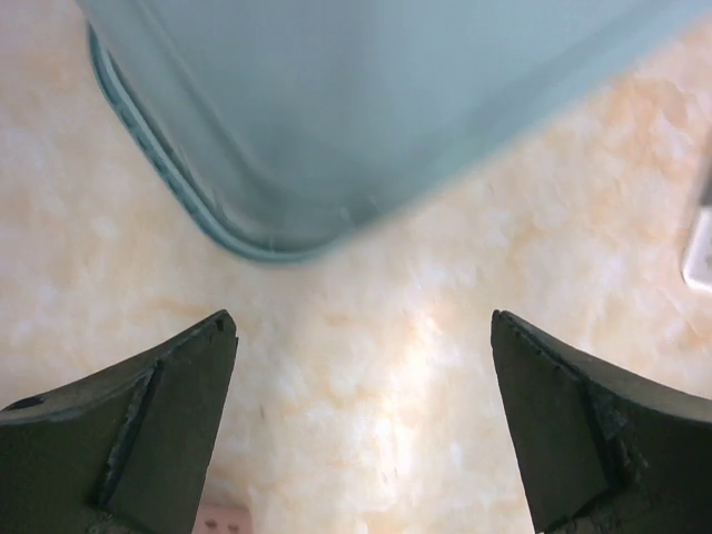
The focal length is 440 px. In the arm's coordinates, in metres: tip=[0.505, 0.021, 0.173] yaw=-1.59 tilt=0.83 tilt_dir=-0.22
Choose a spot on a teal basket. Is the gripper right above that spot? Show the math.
Teal basket: at (366, 100)
Spot straight below the gripper: (320, 281)
Error right in the picture ~ 0.031 m
Error up in the picture ~ 0.120 m
Picture right, in the arm's axes = (cos(yaw), sin(yaw)) = (cos(-1.59), sin(-1.59)) = (-0.019, -1.000)
Picture up, in the arm's axes = (-sin(yaw), cos(yaw)) = (1.000, -0.019)
Move = error right * picture right + error up * picture up = 0.031 * (-0.019, -1.000) + 0.120 * (1.000, -0.019) = (0.119, -0.033) m
Goal = tip + move = (0.505, 0.021) + (0.119, -0.033) = (0.624, -0.012) m
Length of the move = sqrt(0.119**2 + (-0.033)**2) = 0.123 m
Lined up (within 0.02 m)? 0.123 >= 0.02, so no
